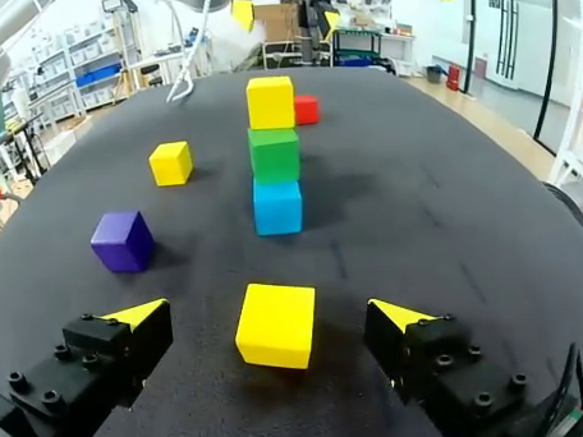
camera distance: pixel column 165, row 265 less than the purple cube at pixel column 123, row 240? no
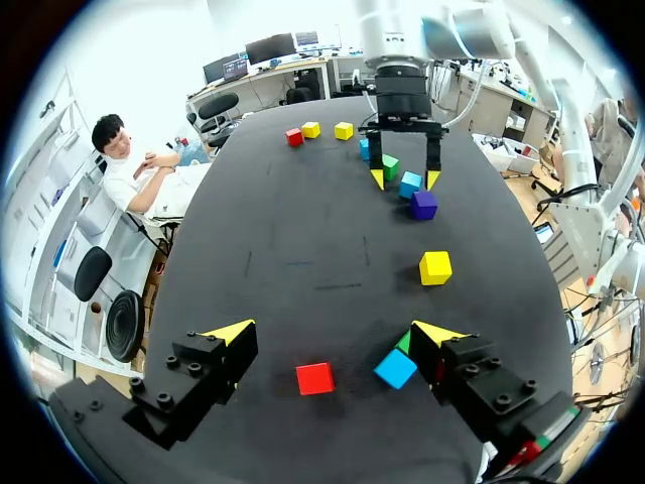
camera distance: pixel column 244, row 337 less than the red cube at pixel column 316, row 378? yes
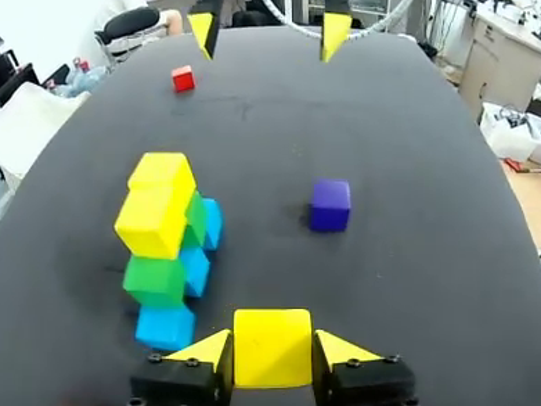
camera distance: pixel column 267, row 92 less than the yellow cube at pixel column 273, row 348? no
